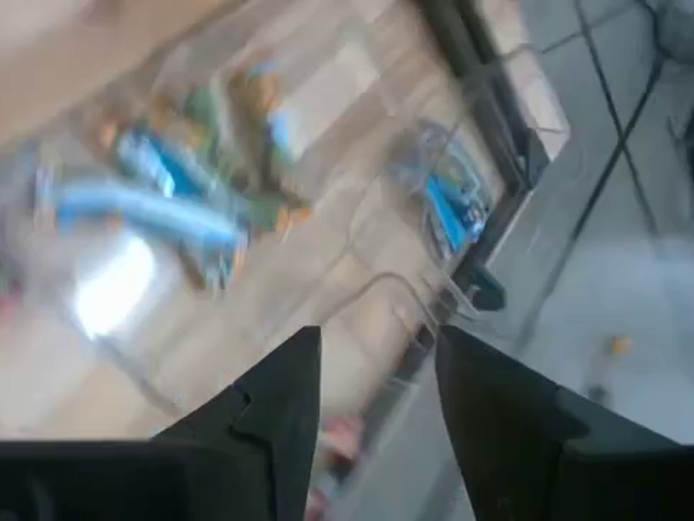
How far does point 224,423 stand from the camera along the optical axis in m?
0.062

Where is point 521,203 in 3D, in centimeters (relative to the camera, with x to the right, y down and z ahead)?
(22.3, -7.3, 60.7)

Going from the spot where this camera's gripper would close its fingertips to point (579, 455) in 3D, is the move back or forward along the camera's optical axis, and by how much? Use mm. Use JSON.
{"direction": "back", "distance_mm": 54}

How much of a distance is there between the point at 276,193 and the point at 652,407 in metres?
3.674

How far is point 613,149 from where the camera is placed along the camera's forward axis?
2.806m

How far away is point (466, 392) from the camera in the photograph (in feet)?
0.286

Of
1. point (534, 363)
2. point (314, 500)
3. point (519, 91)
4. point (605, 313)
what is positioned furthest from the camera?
point (605, 313)

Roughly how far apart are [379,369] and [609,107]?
291.8 centimetres

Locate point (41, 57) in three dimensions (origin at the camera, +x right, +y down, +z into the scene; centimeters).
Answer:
(-19.2, -12.7, 28.7)

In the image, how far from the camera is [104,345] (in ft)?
1.018

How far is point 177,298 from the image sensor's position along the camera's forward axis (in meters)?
0.341

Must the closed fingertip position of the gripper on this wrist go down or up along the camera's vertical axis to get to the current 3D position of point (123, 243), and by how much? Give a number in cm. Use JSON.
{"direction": "up", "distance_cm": 3.0}

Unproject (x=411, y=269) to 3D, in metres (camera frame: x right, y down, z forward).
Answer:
(0.068, 0.010, 0.501)

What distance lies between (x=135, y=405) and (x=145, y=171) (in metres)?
0.162

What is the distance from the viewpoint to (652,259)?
10.511 feet

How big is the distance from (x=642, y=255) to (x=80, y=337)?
11.509 feet

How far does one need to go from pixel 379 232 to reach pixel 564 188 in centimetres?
229.5

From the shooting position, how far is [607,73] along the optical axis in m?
2.743

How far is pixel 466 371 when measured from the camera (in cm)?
8.7

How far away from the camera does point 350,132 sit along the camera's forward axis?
17.74 inches

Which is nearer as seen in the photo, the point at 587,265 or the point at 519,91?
the point at 519,91

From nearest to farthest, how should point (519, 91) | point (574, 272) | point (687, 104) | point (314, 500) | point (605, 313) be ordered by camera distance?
point (314, 500) → point (519, 91) → point (574, 272) → point (605, 313) → point (687, 104)

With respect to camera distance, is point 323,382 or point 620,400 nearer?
point 323,382

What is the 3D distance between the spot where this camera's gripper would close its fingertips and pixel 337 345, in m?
0.334

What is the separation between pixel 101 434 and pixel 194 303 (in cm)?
10.7

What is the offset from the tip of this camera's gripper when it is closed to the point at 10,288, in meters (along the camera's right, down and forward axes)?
(-0.203, -0.003, 0.156)
